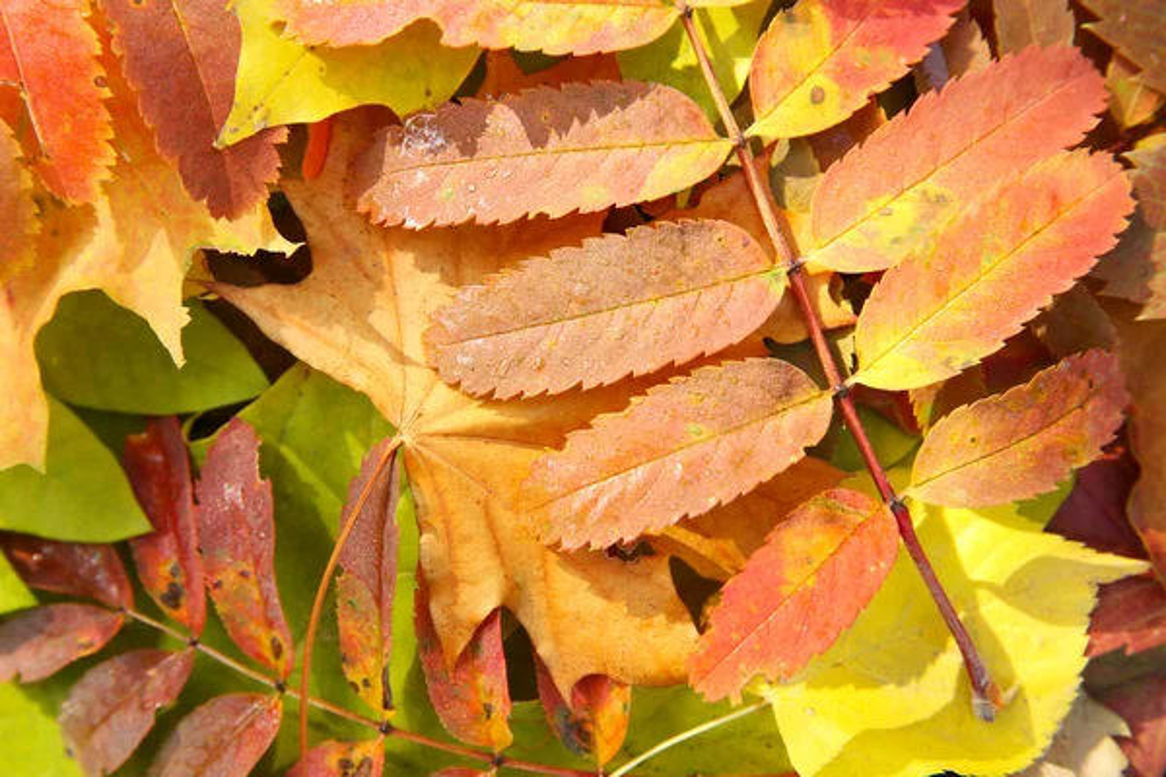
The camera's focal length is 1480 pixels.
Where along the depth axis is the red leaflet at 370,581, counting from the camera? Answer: 20.3 centimeters
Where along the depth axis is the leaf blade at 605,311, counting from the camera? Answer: 18.9 centimeters
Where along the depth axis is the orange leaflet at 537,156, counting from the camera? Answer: 19.1 centimeters
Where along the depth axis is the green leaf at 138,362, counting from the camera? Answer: 21.8 centimeters
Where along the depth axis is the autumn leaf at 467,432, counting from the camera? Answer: 20.5 centimeters
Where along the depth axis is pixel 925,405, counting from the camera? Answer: 20.3 centimeters
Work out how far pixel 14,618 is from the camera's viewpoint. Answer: 21.9 centimeters
